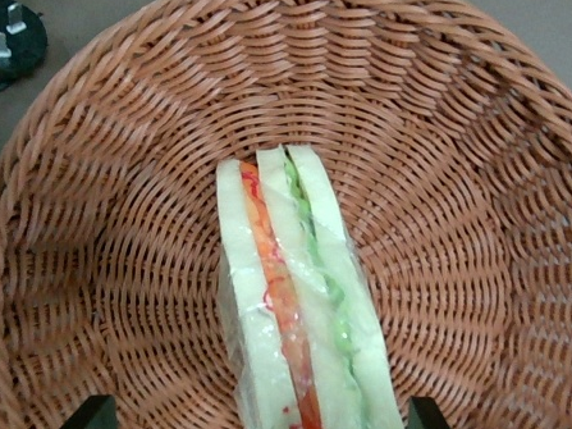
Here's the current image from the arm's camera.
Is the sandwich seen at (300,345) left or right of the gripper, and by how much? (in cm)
1.1 cm to the right.
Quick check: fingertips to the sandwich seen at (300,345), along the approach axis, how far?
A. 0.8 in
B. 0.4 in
B. 0.4 in
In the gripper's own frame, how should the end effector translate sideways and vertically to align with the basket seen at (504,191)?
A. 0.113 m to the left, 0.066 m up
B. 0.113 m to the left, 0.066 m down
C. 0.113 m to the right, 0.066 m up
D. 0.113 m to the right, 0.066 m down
C. 0.113 m to the right, 0.066 m up
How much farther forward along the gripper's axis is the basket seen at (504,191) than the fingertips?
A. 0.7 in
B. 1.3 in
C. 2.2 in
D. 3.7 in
D. 3.7 in
